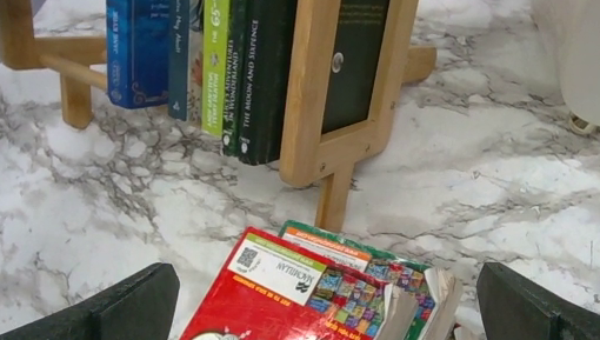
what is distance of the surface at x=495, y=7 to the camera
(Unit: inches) Approximately 19.9 in
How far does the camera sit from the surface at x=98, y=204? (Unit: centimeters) Approximately 54.9 cm
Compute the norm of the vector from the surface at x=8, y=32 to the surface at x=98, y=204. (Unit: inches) Approximately 7.1 in
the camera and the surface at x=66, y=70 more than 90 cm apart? No
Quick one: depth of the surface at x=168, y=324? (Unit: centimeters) Approximately 14.1 cm
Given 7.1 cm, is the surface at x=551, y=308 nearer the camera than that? No
